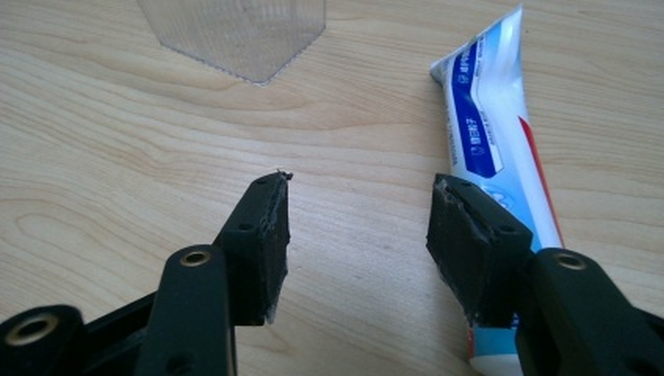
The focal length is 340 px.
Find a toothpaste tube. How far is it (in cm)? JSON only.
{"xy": [494, 159], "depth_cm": 13.8}
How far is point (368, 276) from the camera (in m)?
0.150
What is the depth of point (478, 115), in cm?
15.5
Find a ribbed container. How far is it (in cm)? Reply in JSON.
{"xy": [245, 35], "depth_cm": 18.9}
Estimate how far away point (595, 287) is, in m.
0.061
